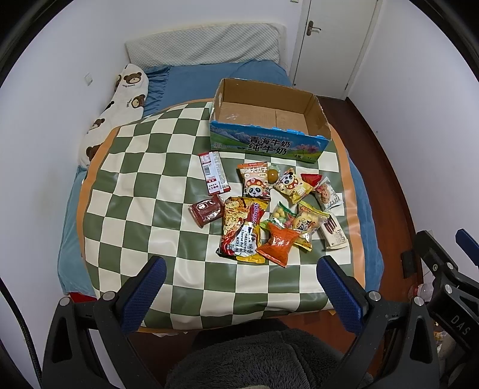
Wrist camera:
Given a maximum jaw aperture of 3 cm, is the dark red bar narrow enough to be grasped between the jaws? Answer: Nope.
To be centred horizontally in the shot, must the bear-print pillow at (119, 102) move to the right or to the left? Answer: Right.
Someone wants to drag the dark red bar to the bear-print pillow at (119, 102). Do they drag it right or left in the picture? Answer: Left.
If someone slid the orange packet over to the grey headboard cushion at (203, 45), would it travel up or down in the frame? Answer: Up.
Would a person carrying the grey headboard cushion at (203, 45) over to the orange packet have to move it toward the right or the left side of the photo? Answer: Right.
